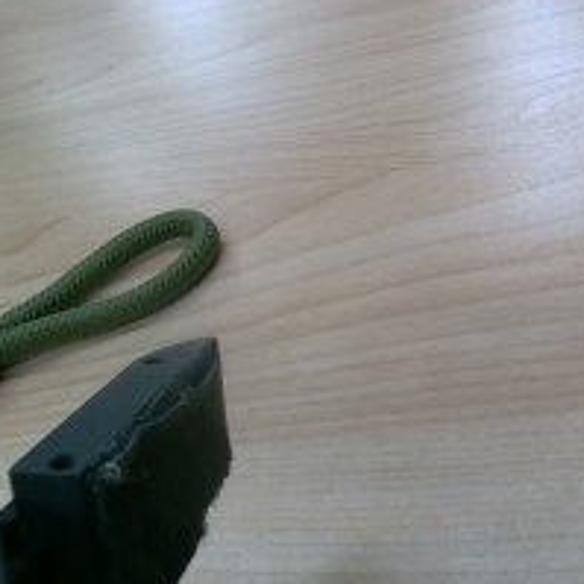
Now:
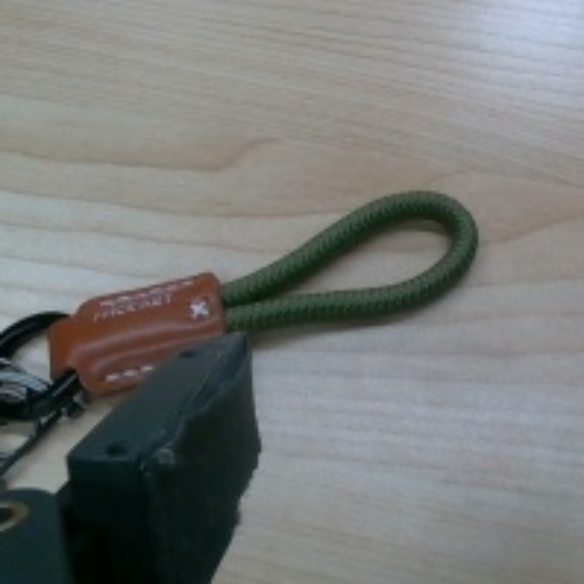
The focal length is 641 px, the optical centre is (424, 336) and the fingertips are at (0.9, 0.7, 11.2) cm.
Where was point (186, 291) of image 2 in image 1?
out of view
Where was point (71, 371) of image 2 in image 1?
out of view
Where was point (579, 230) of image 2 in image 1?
[323, 209]
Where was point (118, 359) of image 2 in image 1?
out of view
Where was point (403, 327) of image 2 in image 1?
[149, 327]
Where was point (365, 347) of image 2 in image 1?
[114, 352]
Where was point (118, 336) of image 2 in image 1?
out of view
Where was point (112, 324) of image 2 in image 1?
out of view
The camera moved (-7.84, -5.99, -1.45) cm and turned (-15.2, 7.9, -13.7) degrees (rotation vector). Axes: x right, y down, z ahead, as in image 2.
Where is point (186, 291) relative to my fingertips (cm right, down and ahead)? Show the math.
Match in image 1: out of view, so can't triangulate
Estimated depth ≈ 14.7 cm
Right of the camera = (x - centre x) · depth / focal length = (186 - 424) · 14.7 / 641 = -5.5 cm
Down from the camera = (y - centre y) · depth / focal length = (291 - 336) · 14.7 / 641 = -1.0 cm
Offset = (right, down, depth) - fingertips = (-5.5, -1.0, 14.7) - (0.9, 0.7, 11.2) = (-6.4, -1.7, 3.5) cm
Between the fingers? no
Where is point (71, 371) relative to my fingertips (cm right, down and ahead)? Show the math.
Match in image 1: out of view, so can't triangulate
Estimated depth ≈ 13.8 cm
Right of the camera = (x - centre x) · depth / focal length = (71 - 424) · 13.8 / 641 = -7.6 cm
Down from the camera = (y - centre y) · depth / focal length = (371 - 336) · 13.8 / 641 = 0.8 cm
Offset = (right, down, depth) - fingertips = (-7.6, 0.8, 13.8) - (0.9, 0.7, 11.2) = (-8.5, 0.1, 2.6) cm
Between the fingers? no
